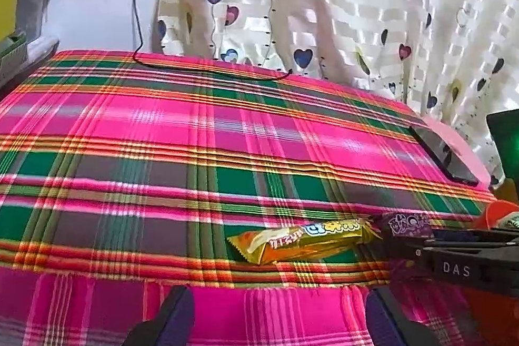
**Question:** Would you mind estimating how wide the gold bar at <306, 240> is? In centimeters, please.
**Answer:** I'd put it at 2.9 centimeters.

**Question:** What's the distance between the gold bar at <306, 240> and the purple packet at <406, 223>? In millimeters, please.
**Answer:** It comes to 104 millimeters.

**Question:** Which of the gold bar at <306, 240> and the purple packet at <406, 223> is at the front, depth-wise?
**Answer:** The gold bar is closest.

